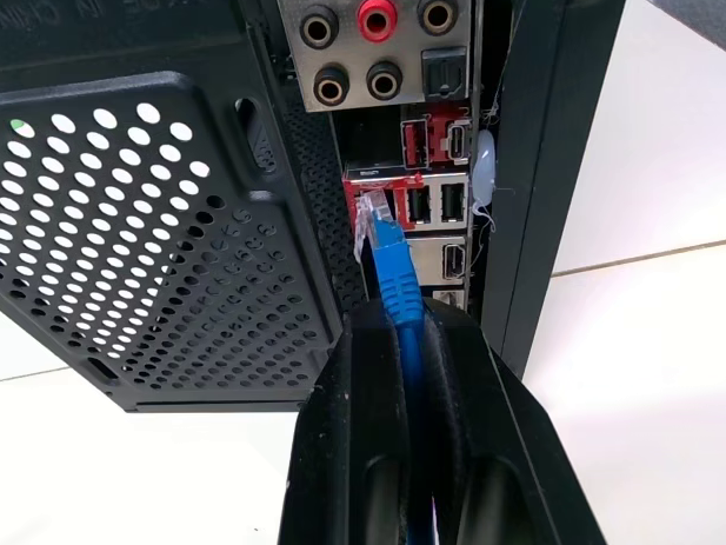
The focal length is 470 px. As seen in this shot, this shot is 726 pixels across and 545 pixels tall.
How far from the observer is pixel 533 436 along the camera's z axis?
0.061 metres

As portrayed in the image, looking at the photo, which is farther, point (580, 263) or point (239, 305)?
point (580, 263)

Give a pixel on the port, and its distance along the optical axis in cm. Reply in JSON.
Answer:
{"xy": [391, 203], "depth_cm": 12.8}

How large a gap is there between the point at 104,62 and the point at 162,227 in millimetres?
47

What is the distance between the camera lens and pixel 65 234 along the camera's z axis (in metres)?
0.131

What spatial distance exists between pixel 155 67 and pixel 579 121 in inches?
3.61

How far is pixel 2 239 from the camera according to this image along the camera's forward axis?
13.4cm

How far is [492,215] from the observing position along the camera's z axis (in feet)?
0.418

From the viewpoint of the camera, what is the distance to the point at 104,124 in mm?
103

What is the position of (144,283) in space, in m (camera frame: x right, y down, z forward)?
(-0.071, 0.003, 0.148)

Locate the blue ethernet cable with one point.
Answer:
(399, 297)

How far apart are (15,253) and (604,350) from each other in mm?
235

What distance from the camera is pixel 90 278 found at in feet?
0.480

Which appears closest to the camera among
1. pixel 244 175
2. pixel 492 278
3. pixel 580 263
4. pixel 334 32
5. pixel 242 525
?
pixel 334 32

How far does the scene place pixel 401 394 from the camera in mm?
64

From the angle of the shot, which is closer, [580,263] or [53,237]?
[53,237]

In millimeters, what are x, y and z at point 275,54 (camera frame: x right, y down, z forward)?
(-19, -47, 100)

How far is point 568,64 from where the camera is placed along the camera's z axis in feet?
0.306

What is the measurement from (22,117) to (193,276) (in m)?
0.061
